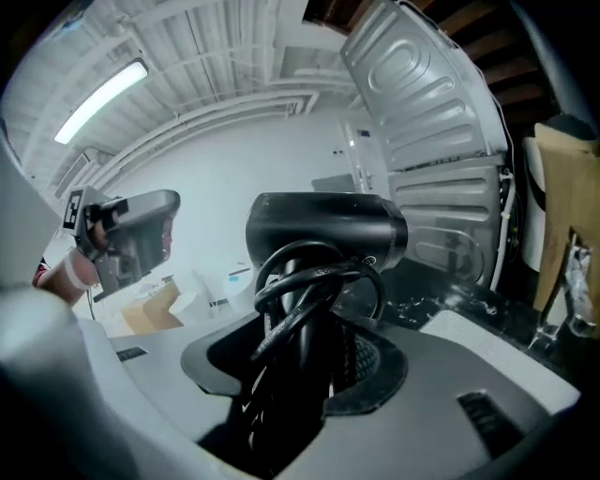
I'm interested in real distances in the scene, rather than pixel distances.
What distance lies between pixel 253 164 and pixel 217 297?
6.191ft

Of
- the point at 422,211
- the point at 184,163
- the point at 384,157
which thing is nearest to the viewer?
the point at 422,211

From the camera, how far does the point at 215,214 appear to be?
64.10 inches

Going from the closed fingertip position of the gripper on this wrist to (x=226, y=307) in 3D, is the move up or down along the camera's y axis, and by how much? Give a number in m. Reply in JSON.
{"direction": "down", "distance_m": 0.854}

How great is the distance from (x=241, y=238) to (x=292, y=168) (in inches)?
45.39

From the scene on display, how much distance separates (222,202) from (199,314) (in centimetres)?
139.7

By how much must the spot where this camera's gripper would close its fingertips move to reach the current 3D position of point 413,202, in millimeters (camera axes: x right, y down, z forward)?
(530, -227, 433)

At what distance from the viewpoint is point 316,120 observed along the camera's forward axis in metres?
1.80

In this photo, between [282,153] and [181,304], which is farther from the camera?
[282,153]

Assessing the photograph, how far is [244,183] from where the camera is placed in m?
1.68

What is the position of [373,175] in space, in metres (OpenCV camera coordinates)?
(1.220, -1.065, 2.087)

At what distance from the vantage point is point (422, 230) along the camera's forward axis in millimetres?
537

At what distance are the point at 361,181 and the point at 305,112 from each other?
55.01 inches

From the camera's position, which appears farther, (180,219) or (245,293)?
(180,219)

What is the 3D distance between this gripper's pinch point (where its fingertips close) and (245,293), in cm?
134.8

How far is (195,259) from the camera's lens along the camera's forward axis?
5.321ft

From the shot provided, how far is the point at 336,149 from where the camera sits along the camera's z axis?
193.2 centimetres

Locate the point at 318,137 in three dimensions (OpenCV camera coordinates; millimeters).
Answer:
(271, -1531, 1840)

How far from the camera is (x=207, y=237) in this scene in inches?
64.34

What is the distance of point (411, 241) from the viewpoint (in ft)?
2.02

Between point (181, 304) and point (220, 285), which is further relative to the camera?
point (220, 285)

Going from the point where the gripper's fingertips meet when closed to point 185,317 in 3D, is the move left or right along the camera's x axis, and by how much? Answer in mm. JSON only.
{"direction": "left", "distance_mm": 1298}

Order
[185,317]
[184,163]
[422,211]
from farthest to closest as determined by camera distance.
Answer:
[184,163] > [185,317] > [422,211]

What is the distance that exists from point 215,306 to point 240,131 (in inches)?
96.02

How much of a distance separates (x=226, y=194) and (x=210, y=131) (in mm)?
947

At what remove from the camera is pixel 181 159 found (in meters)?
1.41

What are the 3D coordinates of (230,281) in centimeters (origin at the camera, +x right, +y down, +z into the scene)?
(-78.9, 47.3, 147.3)
